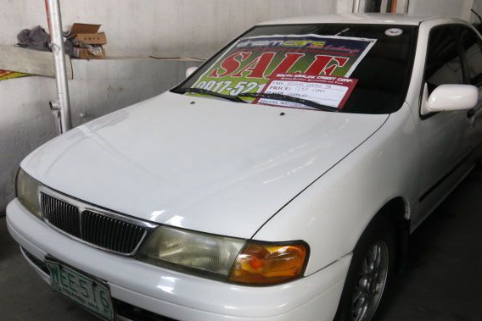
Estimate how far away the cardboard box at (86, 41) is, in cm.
342.6
